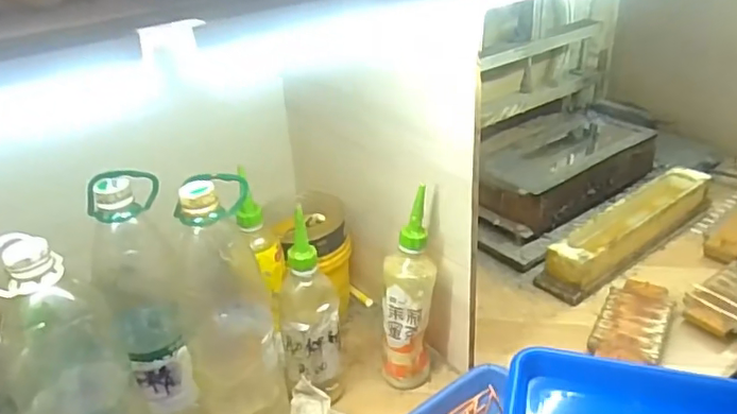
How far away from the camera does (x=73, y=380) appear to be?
0.60m

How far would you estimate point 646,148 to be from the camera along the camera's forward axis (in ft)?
3.57

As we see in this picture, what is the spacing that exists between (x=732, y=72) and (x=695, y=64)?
81mm

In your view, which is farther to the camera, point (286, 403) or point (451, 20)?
point (286, 403)

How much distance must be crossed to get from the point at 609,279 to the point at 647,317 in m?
0.12

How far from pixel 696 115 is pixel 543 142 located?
1.339 feet

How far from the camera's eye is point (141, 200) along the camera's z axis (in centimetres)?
56.8

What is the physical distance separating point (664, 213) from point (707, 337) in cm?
24.3

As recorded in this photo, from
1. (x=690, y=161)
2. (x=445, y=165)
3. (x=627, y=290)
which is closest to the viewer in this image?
(x=445, y=165)

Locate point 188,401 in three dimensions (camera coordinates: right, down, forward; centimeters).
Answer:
(-19.1, 20.7, 63.0)

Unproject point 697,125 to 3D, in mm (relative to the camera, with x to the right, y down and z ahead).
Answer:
(740, -183, 1334)

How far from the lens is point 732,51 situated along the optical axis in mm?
1215

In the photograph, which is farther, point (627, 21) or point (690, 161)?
point (627, 21)

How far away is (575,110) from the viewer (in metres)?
1.19

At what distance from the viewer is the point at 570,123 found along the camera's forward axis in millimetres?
1189

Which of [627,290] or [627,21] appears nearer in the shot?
[627,290]

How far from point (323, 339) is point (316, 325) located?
3.0 centimetres

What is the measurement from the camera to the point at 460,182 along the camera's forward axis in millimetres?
617

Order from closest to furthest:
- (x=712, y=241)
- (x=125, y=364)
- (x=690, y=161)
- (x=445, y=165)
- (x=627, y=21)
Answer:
(x=125, y=364) < (x=445, y=165) < (x=712, y=241) < (x=690, y=161) < (x=627, y=21)

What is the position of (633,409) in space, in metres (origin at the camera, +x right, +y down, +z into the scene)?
(0.255, 0.194, 0.570)

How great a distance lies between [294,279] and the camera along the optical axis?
25.74 inches

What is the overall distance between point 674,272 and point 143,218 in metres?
0.76

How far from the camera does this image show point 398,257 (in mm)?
672
